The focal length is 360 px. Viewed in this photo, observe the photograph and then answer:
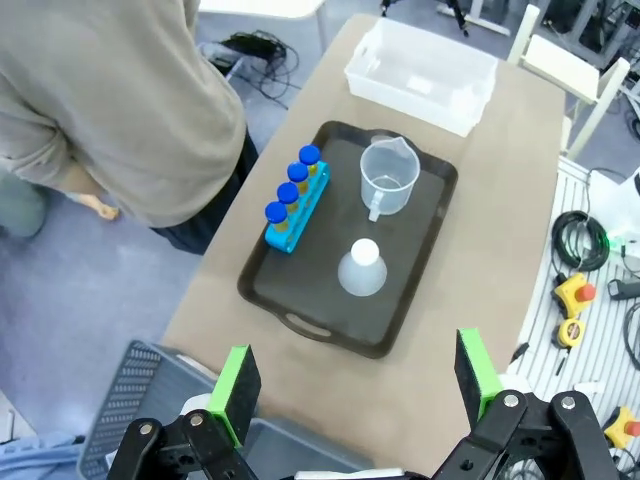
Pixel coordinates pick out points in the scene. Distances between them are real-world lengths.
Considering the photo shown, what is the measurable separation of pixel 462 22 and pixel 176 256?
2.196m

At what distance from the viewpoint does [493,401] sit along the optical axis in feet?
0.300

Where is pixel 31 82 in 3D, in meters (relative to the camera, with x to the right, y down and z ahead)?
(-0.369, -0.205, 0.316)

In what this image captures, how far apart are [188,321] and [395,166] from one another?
0.475 meters

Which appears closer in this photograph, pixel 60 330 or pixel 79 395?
pixel 79 395

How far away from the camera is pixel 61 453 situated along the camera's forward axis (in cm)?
103.4

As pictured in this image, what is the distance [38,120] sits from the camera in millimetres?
378

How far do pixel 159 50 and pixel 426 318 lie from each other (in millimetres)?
612

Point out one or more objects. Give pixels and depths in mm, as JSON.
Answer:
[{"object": "flask", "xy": [363, 270], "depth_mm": 516}]

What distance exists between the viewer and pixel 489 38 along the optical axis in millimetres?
1973

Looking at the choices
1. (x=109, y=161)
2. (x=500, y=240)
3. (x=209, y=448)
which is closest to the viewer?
(x=209, y=448)

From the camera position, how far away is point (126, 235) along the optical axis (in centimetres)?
173.2

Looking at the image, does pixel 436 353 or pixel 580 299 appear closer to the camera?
pixel 436 353

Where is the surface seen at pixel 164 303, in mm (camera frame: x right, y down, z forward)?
(-756, 275, 1601)

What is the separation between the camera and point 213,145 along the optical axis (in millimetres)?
672

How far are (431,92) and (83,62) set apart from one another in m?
0.681

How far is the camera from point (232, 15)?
211.7 centimetres

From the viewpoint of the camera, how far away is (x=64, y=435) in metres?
1.197
